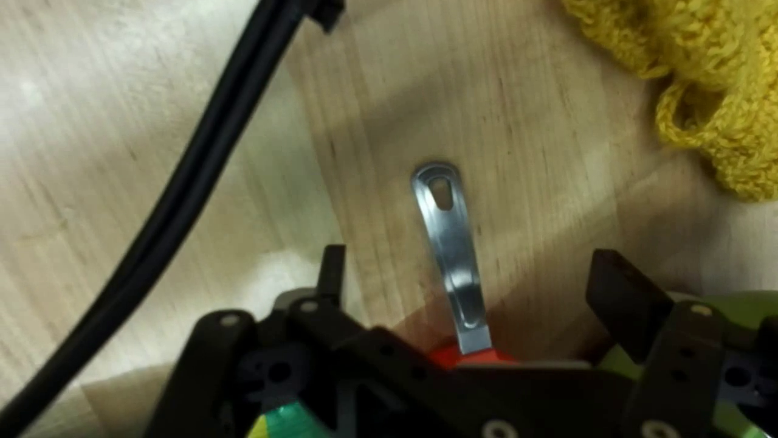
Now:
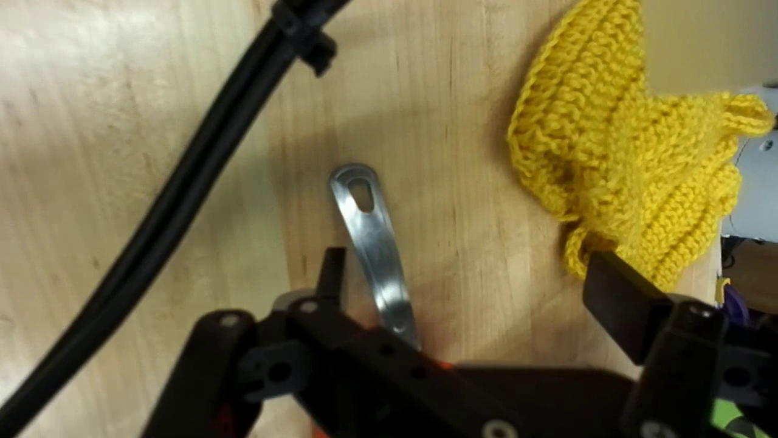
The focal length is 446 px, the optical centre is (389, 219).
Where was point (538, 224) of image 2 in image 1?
[616, 89]
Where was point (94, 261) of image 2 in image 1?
[130, 153]
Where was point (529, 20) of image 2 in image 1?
out of view
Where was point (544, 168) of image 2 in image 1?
[606, 6]
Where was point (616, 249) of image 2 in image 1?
[722, 103]
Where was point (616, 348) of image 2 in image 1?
[743, 236]
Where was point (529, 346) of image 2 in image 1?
[615, 234]
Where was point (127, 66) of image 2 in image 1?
out of view
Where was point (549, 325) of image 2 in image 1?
[641, 209]
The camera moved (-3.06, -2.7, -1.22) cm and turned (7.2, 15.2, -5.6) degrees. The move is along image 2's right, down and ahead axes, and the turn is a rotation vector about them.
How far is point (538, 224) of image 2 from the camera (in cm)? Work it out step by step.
In image 1: (616, 89)
Lens distortion: small
With the camera's turn undone = (616, 89) rotated by (-7.2, -15.2, 5.6) degrees = (486, 172)
Parallax in x = 486 - 538 = -52 px
Pixels from centre = 486 - 389 = 97 px
Depth = (focal length * move right - pixels from centre * move ahead) / parallax = (446 * (-3.06) - 97 * (-1.22)) / (-52) = (-1364.76 - (-118.34)) / (-52) = -1246.42 / (-52) = 24.0 cm
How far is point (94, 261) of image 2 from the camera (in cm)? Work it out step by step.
In image 1: (130, 153)
Lens distortion: small
With the camera's turn undone = (130, 153) rotated by (-7.2, -15.2, 5.6) degrees = (-48, 165)
Parallax in x = -48 - 94 = -142 px
Pixels from centre = -48 - 389 = -437 px
Depth = (focal length * move right - pixels from centre * move ahead) / parallax = (446 * (-3.06) - (-437) * (-1.22)) / (-142) = (-1364.76 - 533.14) / (-142) = -1897.9 / (-142) = 13.4 cm
